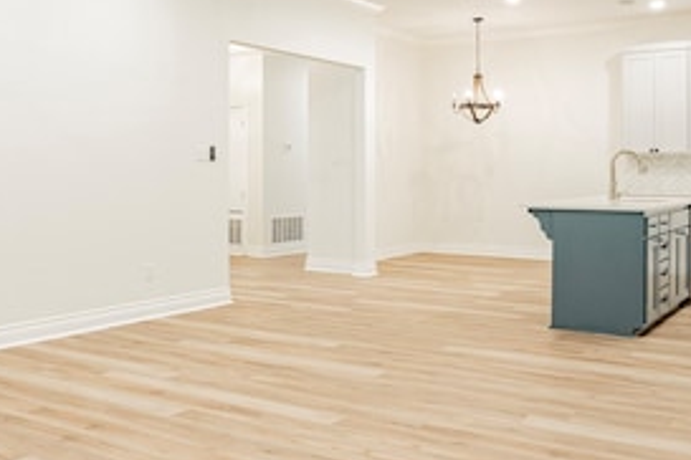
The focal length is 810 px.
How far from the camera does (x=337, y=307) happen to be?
705cm

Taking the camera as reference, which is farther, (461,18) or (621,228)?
(461,18)

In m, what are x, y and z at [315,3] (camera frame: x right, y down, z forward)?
(-0.33, -2.34, 8.24)

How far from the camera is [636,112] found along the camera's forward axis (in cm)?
1036

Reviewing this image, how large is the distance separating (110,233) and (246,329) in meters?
1.24

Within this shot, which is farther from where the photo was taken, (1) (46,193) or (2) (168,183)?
(2) (168,183)

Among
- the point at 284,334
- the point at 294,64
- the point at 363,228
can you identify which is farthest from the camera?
the point at 294,64

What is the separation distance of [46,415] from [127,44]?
3236 millimetres

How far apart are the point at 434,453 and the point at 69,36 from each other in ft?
12.6

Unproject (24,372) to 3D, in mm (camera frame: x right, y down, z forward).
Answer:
(-1842, 818, 4476)

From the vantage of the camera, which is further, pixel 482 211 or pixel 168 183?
pixel 482 211

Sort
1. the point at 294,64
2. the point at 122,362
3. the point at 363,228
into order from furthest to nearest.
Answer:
1. the point at 294,64
2. the point at 363,228
3. the point at 122,362

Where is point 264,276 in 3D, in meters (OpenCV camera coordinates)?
(-0.92, 0.50, 8.92)

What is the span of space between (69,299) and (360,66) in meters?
4.78

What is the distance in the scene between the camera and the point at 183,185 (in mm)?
6529

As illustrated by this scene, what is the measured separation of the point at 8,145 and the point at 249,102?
19.9 ft

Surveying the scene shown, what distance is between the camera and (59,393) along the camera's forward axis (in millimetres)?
4083

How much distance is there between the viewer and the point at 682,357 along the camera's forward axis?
212 inches

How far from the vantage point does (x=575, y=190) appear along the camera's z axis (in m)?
11.2

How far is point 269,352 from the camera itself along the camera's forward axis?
5.19 meters

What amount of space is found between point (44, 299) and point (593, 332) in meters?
3.86

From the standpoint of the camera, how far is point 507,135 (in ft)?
37.7

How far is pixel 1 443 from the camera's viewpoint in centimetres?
329
